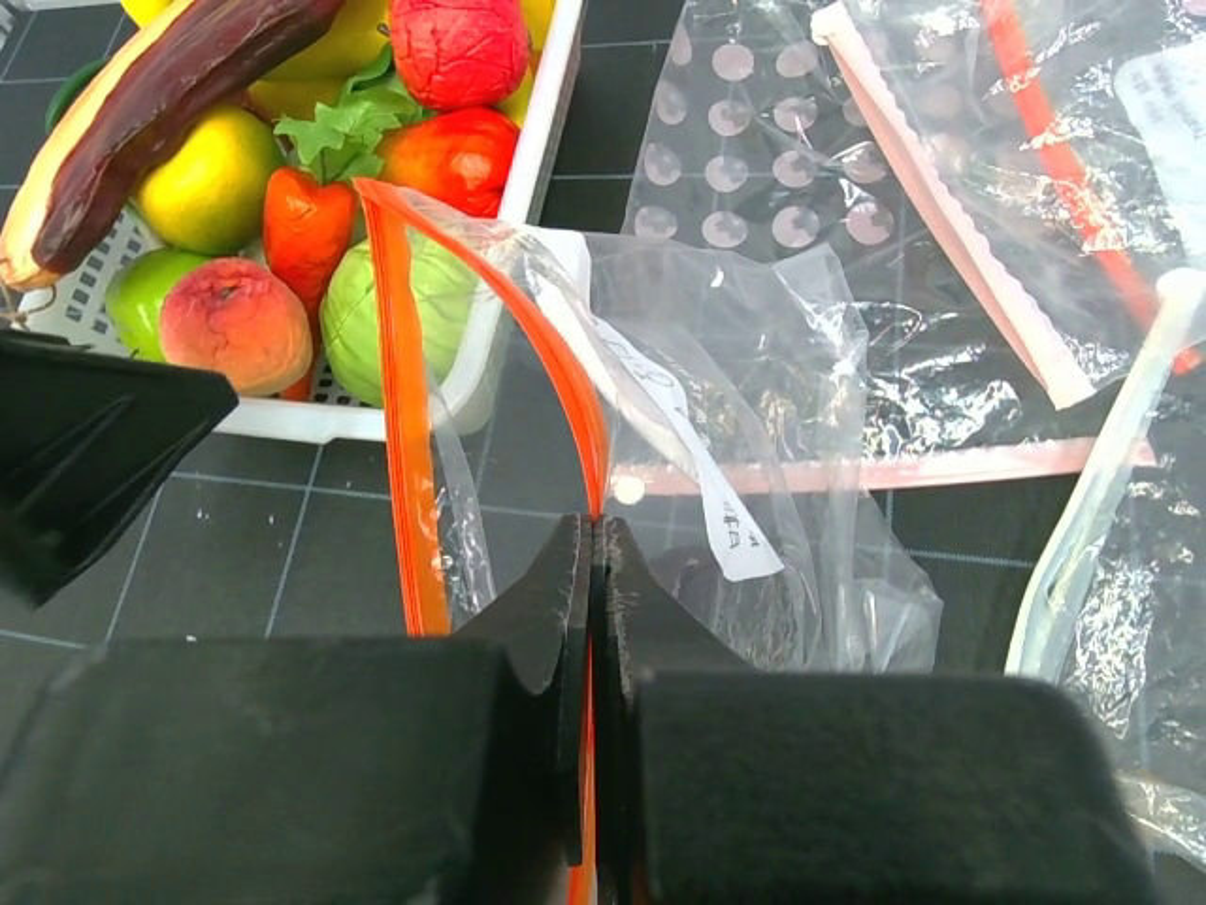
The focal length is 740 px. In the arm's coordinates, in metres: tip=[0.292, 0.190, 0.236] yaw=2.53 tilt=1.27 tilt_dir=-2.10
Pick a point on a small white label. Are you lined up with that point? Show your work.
Small white label: pixel (1157, 85)
Going straight down, the gripper lands at: (591, 541)
Error right in the picture ≈ 0.228 m
Error up in the picture ≈ 0.255 m
Picture right, in the arm's axes = (cos(yaw), sin(yaw)) = (cos(2.53), sin(2.53)) = (-0.819, 0.574)
Picture up, in the arm's axes = (-sin(yaw), cos(yaw)) = (-0.574, -0.819)
Move = error right × picture right + error up × picture up = 0.228 × (-0.819, 0.574) + 0.255 × (-0.574, -0.819) = (-0.333, -0.078) m
Goal = tip + move = (0.292, 0.190) + (-0.333, -0.078) = (-0.041, 0.112) m
Distance to move = √((-0.333)² + (-0.078)²) = 0.342 m
Lined up (within 0.02 m)? 0.342 ≥ 0.02, so no
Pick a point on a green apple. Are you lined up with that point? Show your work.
Green apple: pixel (136, 293)
Going straight down, the gripper lands at: (591, 541)
Error right in the picture ≈ -0.266 m
Error up in the picture ≈ 0.169 m
Picture right, in the arm's axes = (cos(yaw), sin(yaw)) = (cos(2.53), sin(2.53)) = (-0.819, 0.574)
Picture up, in the arm's axes = (-sin(yaw), cos(yaw)) = (-0.574, -0.819)
Move = error right × picture right + error up × picture up = -0.266 × (-0.819, 0.574) + 0.169 × (-0.574, -0.819) = (0.121, -0.291) m
Goal = tip + move = (0.292, 0.190) + (0.121, -0.291) = (0.413, -0.101) m
Distance to move = √(0.121² + (-0.291)²) = 0.315 m
Lined up (within 0.02 m)? 0.315 ≥ 0.02, so no
